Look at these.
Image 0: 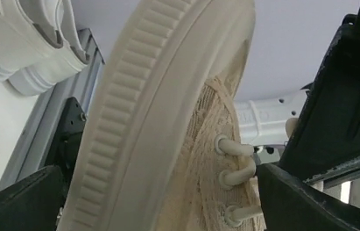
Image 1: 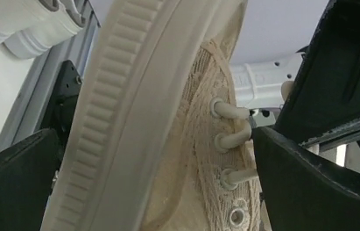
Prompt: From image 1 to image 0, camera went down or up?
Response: up

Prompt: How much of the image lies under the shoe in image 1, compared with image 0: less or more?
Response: more

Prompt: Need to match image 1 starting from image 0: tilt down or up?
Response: down

